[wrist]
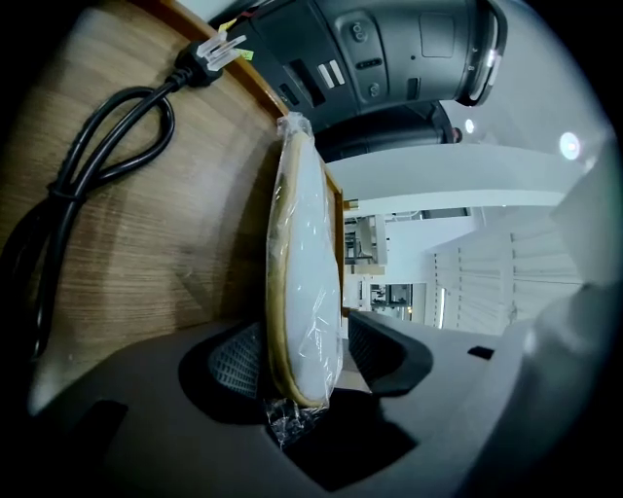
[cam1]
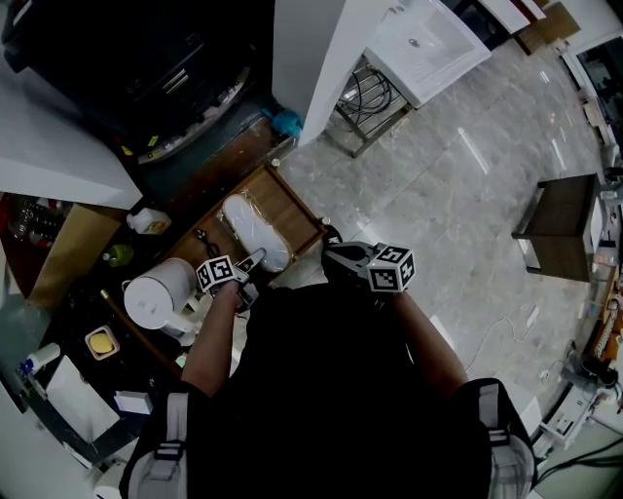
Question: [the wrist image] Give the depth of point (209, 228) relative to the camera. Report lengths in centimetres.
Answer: 8.1 centimetres

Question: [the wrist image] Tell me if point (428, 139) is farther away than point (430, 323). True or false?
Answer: false

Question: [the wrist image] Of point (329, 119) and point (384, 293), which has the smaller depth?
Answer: point (329, 119)

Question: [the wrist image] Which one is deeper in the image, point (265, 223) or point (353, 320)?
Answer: point (265, 223)

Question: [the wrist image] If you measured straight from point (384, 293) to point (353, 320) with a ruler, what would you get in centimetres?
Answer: 573.1 centimetres

